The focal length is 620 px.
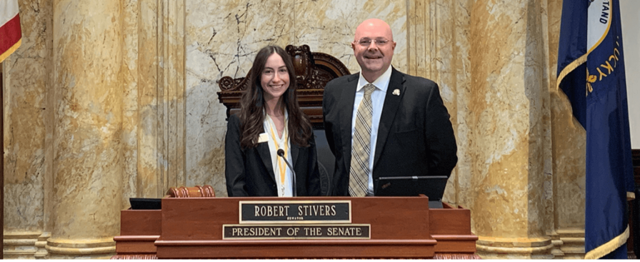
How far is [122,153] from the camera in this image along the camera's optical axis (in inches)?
187

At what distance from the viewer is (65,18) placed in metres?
4.51

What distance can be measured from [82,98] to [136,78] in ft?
1.61

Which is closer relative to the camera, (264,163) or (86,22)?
(264,163)

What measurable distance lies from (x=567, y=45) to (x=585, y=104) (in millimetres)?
409

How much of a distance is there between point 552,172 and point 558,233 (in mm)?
477

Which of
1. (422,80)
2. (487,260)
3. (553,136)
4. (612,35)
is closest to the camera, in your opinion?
(487,260)

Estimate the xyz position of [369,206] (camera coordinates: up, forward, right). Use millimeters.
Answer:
(-234, 1925, 152)

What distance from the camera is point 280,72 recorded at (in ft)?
9.25

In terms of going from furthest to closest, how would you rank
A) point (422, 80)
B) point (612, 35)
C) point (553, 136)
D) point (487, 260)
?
point (553, 136) → point (612, 35) → point (422, 80) → point (487, 260)

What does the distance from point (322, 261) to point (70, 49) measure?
339cm

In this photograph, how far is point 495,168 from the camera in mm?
4543

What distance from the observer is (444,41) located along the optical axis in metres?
5.02

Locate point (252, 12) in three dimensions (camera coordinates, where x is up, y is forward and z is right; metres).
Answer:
(0.97, 5.07, -0.55)

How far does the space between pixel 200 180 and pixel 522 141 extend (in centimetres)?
249

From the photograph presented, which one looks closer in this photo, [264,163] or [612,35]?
[264,163]

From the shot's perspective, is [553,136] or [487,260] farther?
[553,136]

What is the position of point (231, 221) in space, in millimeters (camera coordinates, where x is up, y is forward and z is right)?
(-280, 1927, -275)

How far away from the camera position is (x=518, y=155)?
4.49 metres

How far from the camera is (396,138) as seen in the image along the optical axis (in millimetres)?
2576

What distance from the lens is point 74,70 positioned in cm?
447

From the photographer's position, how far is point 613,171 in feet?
12.7

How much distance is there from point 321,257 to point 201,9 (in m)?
3.61
